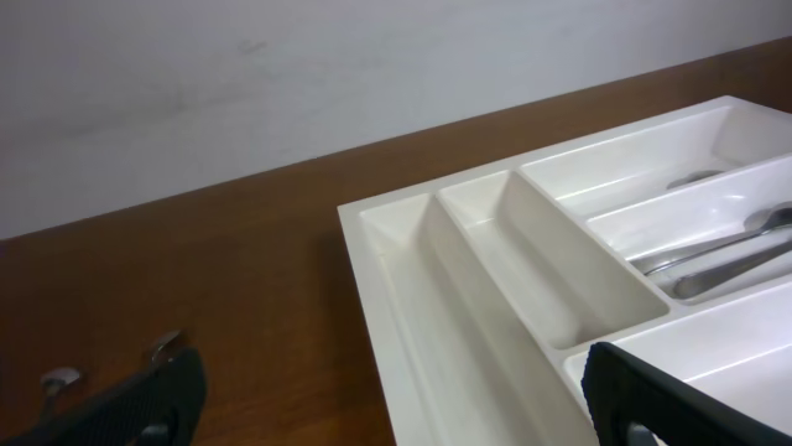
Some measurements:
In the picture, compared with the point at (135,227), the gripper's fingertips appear lower.
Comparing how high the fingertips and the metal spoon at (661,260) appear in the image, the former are lower.
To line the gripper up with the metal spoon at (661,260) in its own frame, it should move 21 centimetres to the right and 9 centimetres down.
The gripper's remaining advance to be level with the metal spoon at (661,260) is 20 centimetres.
